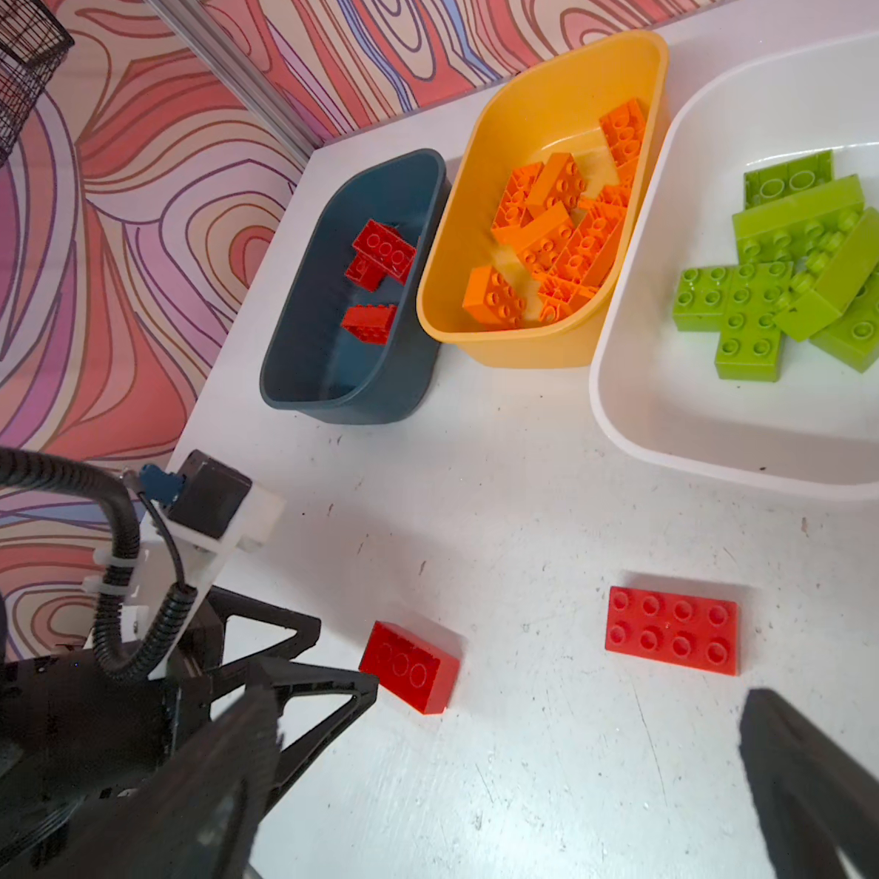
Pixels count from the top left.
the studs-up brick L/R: right
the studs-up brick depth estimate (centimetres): 25.1
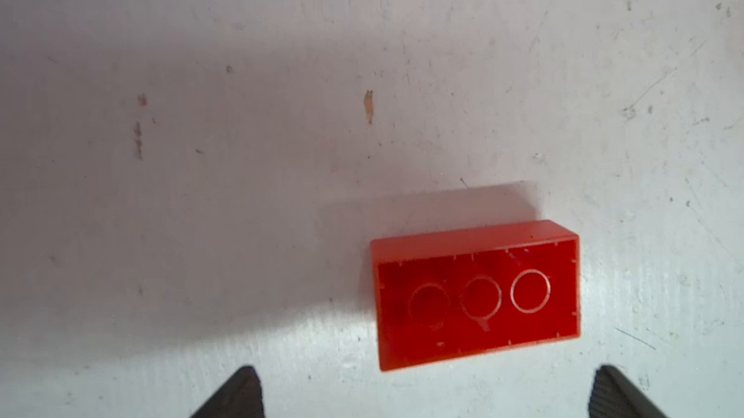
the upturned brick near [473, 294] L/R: right
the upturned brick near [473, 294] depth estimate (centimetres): 12.6
